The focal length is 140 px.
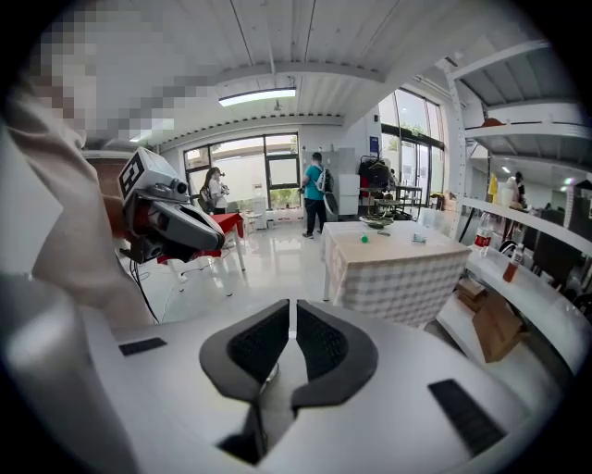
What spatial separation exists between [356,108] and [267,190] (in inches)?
120.45

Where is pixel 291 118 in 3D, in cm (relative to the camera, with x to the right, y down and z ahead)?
(-3.6, -292.4, 299.5)

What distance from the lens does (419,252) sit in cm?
52.3

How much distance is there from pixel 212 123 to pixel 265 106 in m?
1.499

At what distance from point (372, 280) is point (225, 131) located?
4.365 meters

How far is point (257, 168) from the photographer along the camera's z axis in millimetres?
3734

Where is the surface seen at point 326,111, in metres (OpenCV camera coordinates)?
(0.837, -3.026, 2.779)

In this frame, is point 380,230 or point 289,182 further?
point 289,182

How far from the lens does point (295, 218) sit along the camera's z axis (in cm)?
376.9

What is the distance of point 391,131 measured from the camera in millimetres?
3332

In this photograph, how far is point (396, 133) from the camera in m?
3.342

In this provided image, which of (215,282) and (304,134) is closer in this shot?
(215,282)

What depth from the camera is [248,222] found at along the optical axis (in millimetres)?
3501

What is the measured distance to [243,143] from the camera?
3487 mm

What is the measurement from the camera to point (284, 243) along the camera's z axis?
2.699 metres

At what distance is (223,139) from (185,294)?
3959mm

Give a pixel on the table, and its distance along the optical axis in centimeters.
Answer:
(398, 264), 50.2 centimeters

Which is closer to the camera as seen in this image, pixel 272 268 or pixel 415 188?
pixel 272 268
